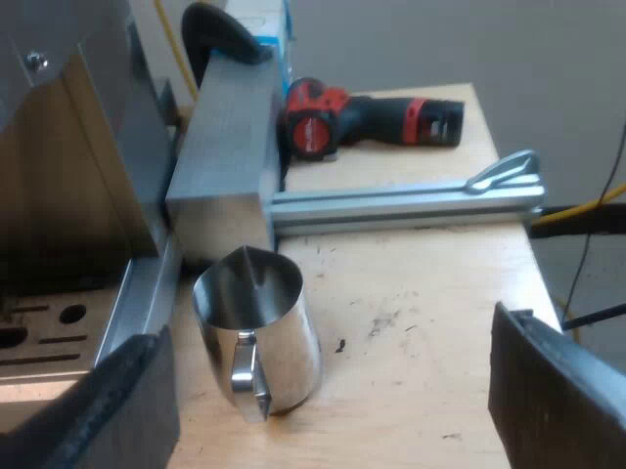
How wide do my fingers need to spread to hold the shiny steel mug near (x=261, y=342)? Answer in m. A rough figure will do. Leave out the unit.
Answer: 0.07
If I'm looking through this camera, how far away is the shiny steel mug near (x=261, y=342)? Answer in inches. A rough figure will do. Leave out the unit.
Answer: 14
